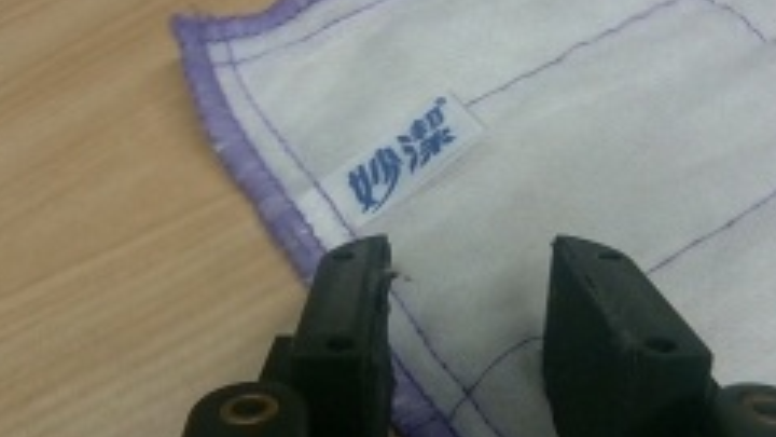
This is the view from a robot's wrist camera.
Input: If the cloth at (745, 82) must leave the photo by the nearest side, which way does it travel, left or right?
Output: Right
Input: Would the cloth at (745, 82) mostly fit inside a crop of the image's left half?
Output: No
